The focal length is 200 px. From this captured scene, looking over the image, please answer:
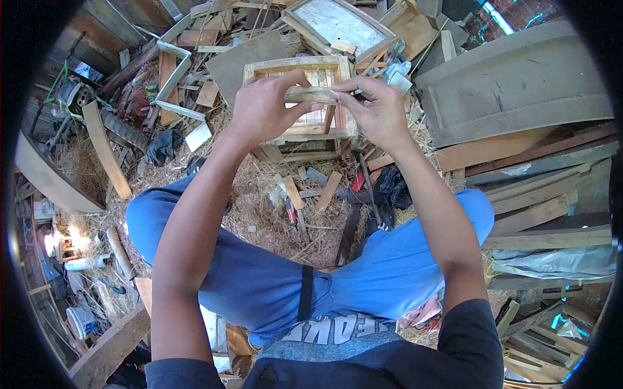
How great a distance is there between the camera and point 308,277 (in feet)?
1.40

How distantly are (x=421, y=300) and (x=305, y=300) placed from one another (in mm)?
255

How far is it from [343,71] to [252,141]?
14.69 inches

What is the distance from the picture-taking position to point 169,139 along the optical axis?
0.67 metres

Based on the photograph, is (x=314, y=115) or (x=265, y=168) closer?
(x=314, y=115)

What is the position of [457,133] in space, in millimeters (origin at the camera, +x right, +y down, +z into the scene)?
(542, -262, 617)

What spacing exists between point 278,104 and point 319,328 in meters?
0.34

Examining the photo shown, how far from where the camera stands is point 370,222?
2.362 ft

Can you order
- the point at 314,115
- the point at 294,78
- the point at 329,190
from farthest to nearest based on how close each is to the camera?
the point at 329,190, the point at 314,115, the point at 294,78

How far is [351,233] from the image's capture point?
2.403 ft

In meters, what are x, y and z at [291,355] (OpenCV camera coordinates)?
(-0.038, 0.213, 0.211)

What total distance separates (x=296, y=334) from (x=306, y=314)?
118 millimetres

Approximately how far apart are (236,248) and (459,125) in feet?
2.76

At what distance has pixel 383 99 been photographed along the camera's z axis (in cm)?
21.8

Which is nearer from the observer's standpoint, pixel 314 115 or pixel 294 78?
pixel 294 78

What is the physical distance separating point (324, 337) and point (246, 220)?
58.6 centimetres

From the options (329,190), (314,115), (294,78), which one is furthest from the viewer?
(329,190)

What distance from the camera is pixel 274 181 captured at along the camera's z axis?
0.71 m

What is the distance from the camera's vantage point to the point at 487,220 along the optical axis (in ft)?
0.94

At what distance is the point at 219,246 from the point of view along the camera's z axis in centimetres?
34.5

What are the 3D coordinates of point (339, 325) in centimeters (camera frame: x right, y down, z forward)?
(3.4, 20.8, 28.5)

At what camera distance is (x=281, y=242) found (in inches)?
29.21

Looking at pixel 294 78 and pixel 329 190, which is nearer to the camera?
pixel 294 78
